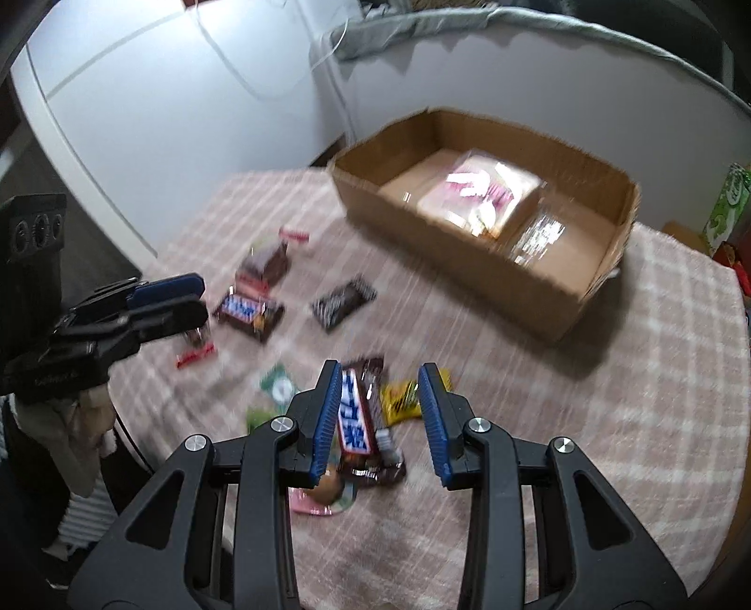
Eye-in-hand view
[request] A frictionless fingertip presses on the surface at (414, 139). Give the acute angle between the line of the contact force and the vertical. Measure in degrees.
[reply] 80 degrees
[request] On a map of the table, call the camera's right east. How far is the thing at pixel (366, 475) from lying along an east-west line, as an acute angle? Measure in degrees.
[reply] 7 degrees
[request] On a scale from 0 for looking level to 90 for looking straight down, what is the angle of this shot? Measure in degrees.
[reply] 54 degrees
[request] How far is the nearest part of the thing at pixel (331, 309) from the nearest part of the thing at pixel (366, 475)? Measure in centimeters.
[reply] 10.7cm
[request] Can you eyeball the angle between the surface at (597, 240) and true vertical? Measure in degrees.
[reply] 87 degrees
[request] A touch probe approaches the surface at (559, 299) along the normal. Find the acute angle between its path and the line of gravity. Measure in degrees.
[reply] 88 degrees
